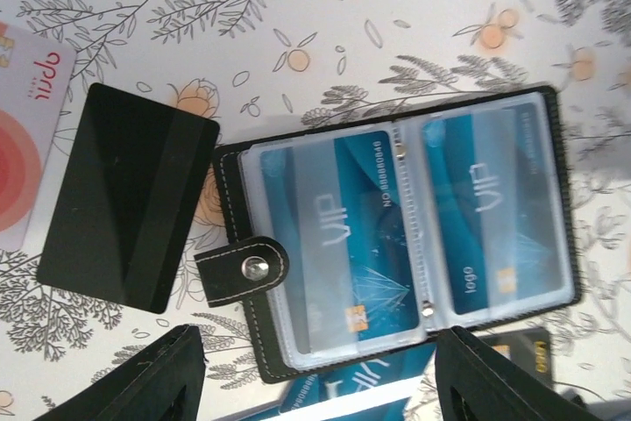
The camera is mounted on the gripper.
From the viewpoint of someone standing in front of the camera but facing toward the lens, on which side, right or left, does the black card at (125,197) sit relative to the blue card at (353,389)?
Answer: Right
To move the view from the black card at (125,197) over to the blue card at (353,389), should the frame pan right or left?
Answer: Right
